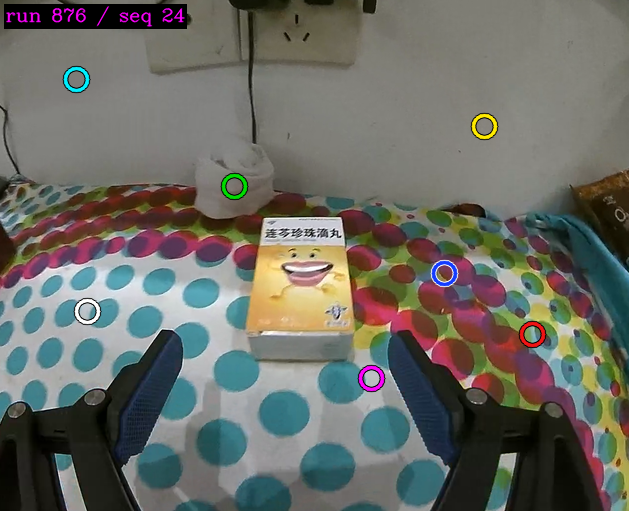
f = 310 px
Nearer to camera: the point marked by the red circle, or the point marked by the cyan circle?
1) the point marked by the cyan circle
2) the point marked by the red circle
2
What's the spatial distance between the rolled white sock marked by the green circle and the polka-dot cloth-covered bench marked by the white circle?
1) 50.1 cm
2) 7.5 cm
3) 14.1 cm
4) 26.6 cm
3
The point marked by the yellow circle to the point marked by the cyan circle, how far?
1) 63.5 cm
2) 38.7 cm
2
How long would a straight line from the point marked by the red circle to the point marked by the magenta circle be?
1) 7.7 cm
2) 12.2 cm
2
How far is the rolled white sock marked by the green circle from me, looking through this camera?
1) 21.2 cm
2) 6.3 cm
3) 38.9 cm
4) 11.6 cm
1
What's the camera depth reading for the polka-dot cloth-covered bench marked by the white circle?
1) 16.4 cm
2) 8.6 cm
1
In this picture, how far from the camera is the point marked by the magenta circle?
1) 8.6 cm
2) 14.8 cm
2
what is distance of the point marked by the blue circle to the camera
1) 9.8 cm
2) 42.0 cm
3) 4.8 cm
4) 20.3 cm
4
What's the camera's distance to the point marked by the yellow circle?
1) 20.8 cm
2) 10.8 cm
1
